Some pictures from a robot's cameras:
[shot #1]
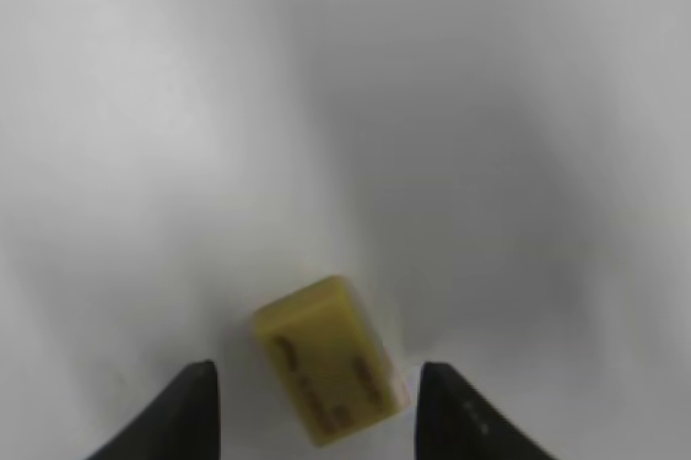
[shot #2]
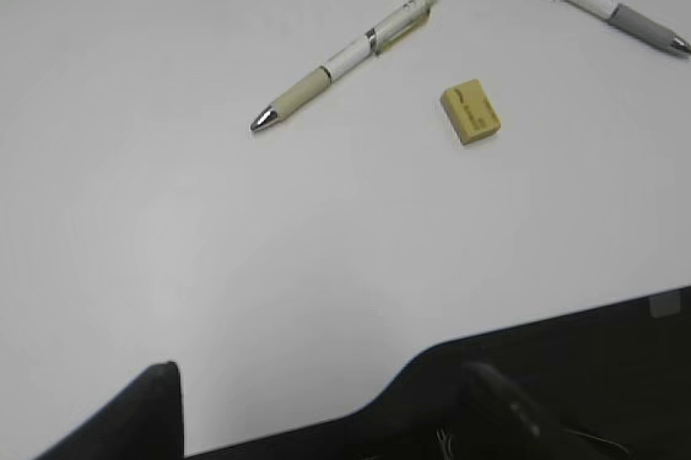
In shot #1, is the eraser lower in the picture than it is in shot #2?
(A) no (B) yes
(B)
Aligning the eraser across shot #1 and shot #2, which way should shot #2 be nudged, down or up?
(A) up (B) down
(B)
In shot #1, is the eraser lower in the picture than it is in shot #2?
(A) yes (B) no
(A)
